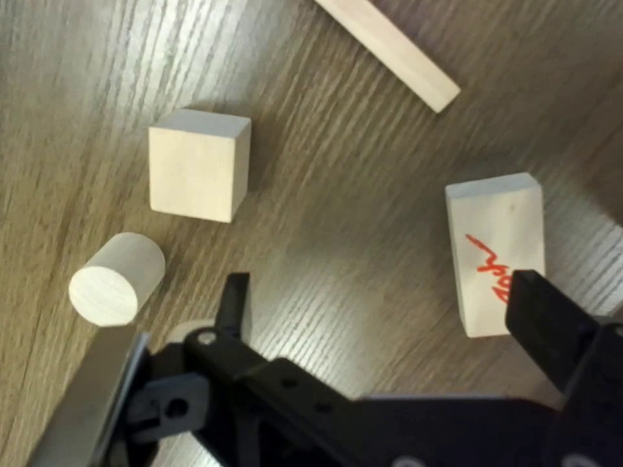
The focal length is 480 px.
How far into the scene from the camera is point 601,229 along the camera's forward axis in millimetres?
178

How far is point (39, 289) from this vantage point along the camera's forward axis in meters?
0.228

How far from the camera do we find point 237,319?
124 millimetres

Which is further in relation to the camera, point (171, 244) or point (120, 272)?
point (171, 244)

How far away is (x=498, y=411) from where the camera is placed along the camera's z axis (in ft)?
0.303

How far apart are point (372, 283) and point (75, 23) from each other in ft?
0.493

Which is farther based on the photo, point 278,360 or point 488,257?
point 488,257

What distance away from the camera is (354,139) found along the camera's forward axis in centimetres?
17.5

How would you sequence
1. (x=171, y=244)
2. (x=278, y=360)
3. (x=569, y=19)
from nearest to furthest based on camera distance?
(x=278, y=360) → (x=569, y=19) → (x=171, y=244)

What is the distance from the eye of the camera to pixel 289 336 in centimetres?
22.1

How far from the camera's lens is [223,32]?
6.48 inches

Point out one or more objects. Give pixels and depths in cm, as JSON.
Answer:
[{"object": "big brown counter", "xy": [339, 227], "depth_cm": 19.2}]

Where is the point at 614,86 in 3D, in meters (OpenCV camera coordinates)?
(0.098, -0.048, 0.157)

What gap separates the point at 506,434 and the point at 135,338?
3.15 inches

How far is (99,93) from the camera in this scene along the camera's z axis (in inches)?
7.09

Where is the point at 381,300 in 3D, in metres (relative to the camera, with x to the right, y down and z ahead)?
(0.030, 0.029, 0.205)

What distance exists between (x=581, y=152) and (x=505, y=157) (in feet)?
0.081

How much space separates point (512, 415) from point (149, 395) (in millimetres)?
76
